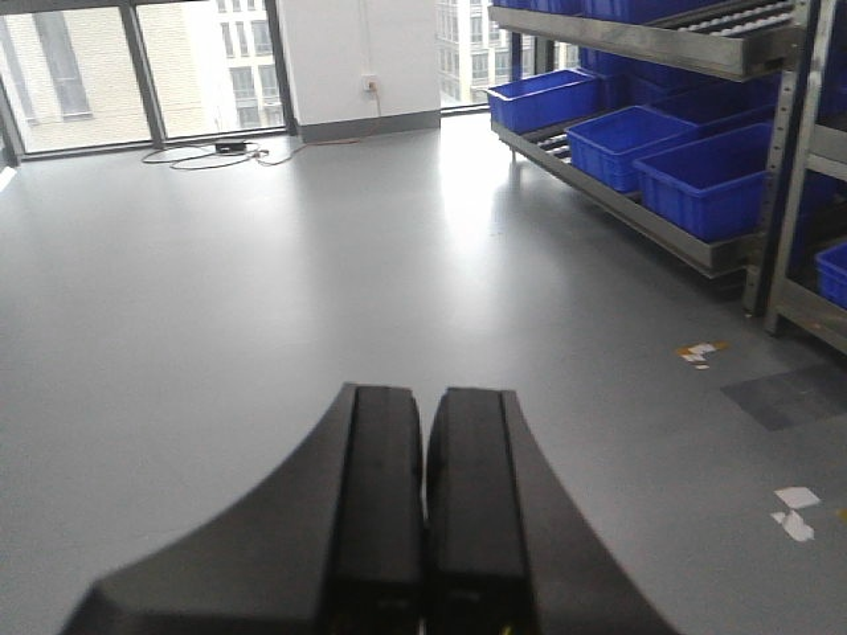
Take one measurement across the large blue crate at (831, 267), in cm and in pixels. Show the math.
True span ≈ 12.2 cm
Endpoints: (831, 248), (831, 300)
Span in the image = 300 − 248 = 52 px
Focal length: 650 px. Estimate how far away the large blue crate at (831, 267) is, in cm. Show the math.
Distance from the camera = focal length × true span / span in the image = 650 × 12.2 / 52 = 152.5 cm
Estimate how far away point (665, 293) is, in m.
1.992
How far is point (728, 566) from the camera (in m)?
1.119
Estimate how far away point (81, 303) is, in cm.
225.0
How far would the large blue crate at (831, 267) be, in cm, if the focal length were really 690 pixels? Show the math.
Distance from the camera = focal length × true span / span in the image = 690 × 12.2 / 52 = 161.9 cm
